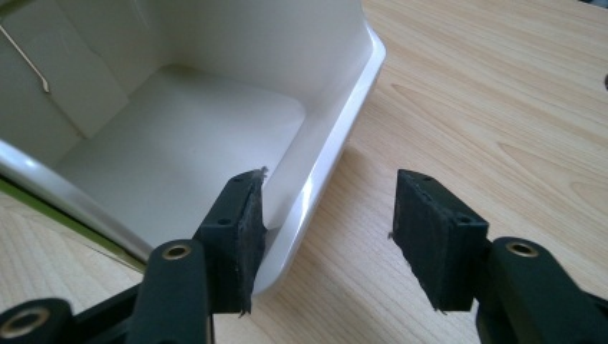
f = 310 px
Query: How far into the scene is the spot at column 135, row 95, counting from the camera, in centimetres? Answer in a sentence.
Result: Measured from the camera, the spot at column 135, row 95 is 21.2 centimetres away.
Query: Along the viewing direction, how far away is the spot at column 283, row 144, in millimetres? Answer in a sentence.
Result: In this image, the depth of the spot at column 283, row 144 is roughly 188 millimetres.
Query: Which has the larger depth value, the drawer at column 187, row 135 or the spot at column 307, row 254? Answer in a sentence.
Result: Given the drawer at column 187, row 135 and the spot at column 307, row 254, the farther one from the lens is the drawer at column 187, row 135.
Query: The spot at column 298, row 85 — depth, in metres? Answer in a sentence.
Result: The spot at column 298, row 85 appears at a camera distance of 0.196 metres.
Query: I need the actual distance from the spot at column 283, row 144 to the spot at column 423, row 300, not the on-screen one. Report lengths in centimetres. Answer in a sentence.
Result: The actual distance between the spot at column 283, row 144 and the spot at column 423, row 300 is close to 11.1 centimetres.
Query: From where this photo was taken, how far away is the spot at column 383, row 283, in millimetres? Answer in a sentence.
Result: The distance between the lens and the spot at column 383, row 283 is 141 millimetres.
